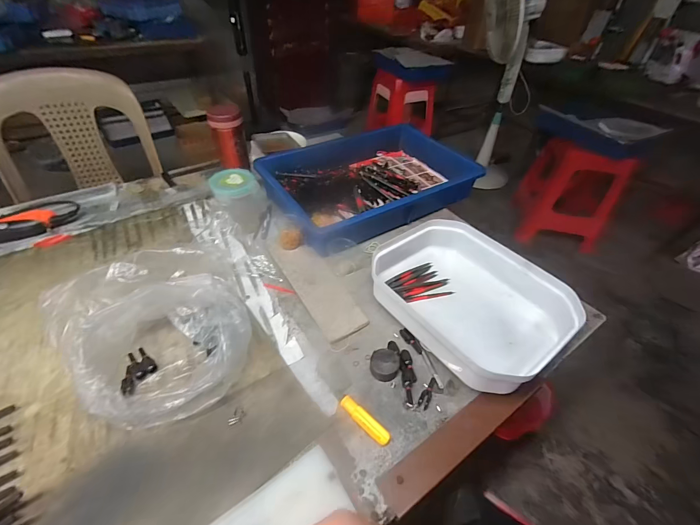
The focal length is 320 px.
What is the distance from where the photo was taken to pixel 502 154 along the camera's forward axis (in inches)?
88.70

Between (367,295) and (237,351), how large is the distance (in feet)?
0.714

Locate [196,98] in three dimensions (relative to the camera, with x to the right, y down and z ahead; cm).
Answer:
(-101.3, -108.2, 212.7)

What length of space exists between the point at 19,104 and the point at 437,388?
1222mm

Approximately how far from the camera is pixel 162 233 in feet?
2.017

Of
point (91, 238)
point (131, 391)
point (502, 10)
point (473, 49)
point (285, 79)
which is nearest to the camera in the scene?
point (131, 391)

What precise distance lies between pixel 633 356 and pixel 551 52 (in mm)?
1678

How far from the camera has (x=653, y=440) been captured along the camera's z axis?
3.572 ft

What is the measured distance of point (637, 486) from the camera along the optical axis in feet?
3.109

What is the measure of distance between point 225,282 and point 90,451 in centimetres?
24.1

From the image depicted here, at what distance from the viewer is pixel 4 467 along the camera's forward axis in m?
0.337

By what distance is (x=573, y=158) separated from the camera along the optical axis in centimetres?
146.9

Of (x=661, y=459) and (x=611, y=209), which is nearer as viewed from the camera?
(x=661, y=459)

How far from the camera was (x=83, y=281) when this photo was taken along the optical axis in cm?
41.1

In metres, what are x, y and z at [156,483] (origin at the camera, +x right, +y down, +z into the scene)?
(-0.200, 0.229, 0.333)

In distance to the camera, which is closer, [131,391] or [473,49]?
[131,391]

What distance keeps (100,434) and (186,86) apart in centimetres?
227.4

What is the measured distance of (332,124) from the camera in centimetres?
269.0

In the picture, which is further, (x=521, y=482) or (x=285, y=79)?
(x=285, y=79)

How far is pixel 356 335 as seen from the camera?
1.557ft

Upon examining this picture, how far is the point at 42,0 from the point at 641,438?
11.089ft

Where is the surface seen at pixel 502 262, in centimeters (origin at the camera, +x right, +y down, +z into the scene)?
(25.3, 0.0, 53.3)

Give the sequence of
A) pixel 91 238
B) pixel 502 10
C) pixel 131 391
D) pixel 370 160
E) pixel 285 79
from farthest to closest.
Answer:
pixel 285 79 > pixel 502 10 > pixel 370 160 > pixel 91 238 > pixel 131 391
